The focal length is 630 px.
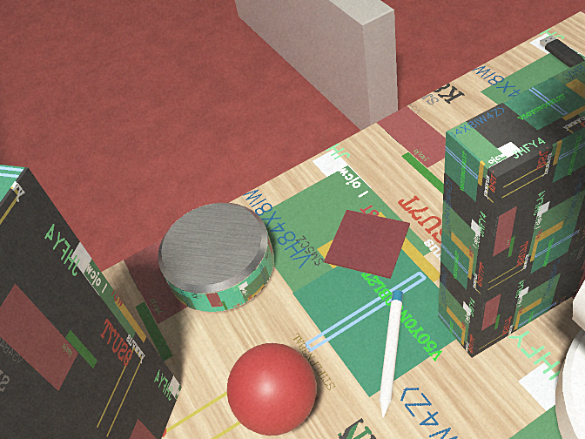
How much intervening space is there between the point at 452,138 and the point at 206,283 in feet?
0.72

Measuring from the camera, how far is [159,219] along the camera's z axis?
1678mm

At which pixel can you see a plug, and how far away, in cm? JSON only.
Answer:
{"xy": [561, 51], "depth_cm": 58.8}

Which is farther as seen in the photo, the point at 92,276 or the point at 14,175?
the point at 92,276

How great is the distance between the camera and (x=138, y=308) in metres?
0.49

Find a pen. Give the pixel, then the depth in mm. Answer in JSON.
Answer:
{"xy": [391, 351], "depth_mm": 423}

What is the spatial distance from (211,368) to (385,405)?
4.97 inches

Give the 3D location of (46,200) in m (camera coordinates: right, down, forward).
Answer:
(-0.110, -0.008, 0.283)

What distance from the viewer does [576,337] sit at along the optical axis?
1.256ft

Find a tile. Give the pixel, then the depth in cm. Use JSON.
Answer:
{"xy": [367, 243], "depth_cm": 49.0}

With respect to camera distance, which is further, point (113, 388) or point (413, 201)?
point (413, 201)

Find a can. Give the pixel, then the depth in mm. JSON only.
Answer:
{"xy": [217, 257], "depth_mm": 463}

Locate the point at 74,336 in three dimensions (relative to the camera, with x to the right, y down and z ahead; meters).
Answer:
(-0.108, 0.058, 0.314)

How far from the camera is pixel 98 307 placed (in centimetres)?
33.1

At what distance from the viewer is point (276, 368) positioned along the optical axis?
1.235ft

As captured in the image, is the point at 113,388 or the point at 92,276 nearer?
the point at 92,276

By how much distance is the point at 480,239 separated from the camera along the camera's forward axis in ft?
1.06

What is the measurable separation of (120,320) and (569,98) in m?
0.26

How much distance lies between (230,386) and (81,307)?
11.3 cm

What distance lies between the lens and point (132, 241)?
1642 mm

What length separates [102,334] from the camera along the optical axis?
337 millimetres
